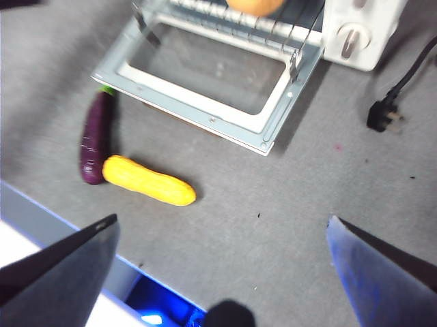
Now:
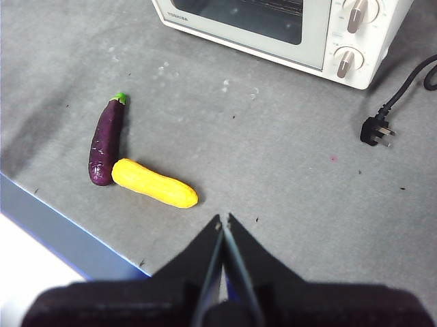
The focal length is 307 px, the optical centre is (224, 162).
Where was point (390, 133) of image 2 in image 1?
[399, 117]
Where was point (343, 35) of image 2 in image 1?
[347, 11]
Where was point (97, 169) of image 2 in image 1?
[89, 167]
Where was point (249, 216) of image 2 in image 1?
[250, 212]
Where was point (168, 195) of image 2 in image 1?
[165, 194]
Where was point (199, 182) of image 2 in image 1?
[197, 178]
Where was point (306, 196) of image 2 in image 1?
[309, 189]
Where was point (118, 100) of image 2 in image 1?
[106, 92]
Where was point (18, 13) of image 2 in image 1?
out of view
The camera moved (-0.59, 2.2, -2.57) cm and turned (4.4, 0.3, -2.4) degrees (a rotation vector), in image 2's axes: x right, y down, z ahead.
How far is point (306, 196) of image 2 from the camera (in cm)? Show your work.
In image 1: (309, 189)
Lens distortion: small
With the camera's turn undone = (309, 189) rotated by (-4.4, -0.3, 2.4) degrees = (306, 216)
Disparity in y = 216 - 196 = 20 px
Pixels from centre = 216 - 162 = 54 px
Depth = (focal length * move down - pixels from centre * move ahead) / disparity = (307 * 2.2 - 54 * (-2.57)) / 20 = (675.4 - (-138.78)) / 20 = 814.18 / 20 = 40.7 cm
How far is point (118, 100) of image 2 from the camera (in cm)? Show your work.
In image 1: (106, 92)
Lens distortion: small
With the camera's turn undone = (106, 92) rotated by (-4.4, -0.3, 2.4) degrees = (108, 111)
Disparity in y = 111 - 100 = 11 px
Pixels from centre = 111 - 162 = -51 px
Depth = (focal length * move down - pixels from centre * move ahead) / disparity = (307 * 2.2 - (-51) * (-2.57)) / 11 = (675.4 - 131.07) / 11 = 544.33 / 11 = 49.5 cm
